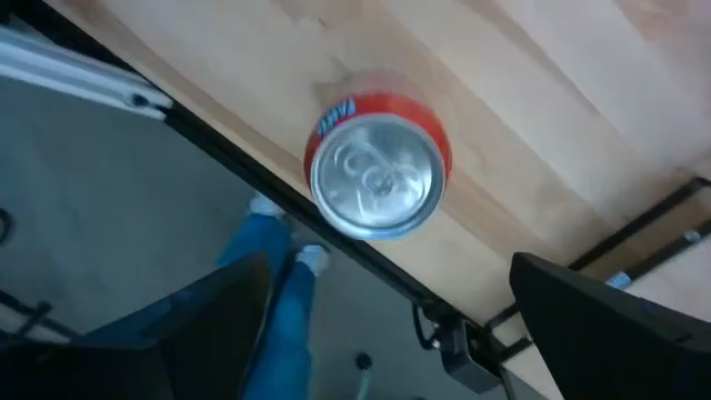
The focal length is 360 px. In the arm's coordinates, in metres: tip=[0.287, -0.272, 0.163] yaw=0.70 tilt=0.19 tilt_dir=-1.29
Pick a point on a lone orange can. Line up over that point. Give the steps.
Lone orange can: at (378, 168)
Going straight down, the gripper lands at: (392, 191)
Gap right in the picture ≈ -0.006 m
Gap up in the picture ≈ 0.009 m
Picture right, in the arm's axes = (cos(yaw), sin(yaw)) = (cos(0.70), sin(0.70)) = (0.765, 0.644)
Picture up, in the arm's axes = (-sin(yaw), cos(yaw)) = (-0.644, 0.765)
Move = gap right · picture right + gap up · picture up = -0.006 · (0.765, 0.644) + 0.009 · (-0.644, 0.765) = (-0.010, 0.003) m
New position = tip + move = (0.287, -0.272) + (-0.010, 0.003) = (0.277, -0.269) m
Distance to move = √((-0.010)² + 0.003²) = 0.010 m
Lined up before moving (within 0.02 m)? 0.010 < 0.02, so yes
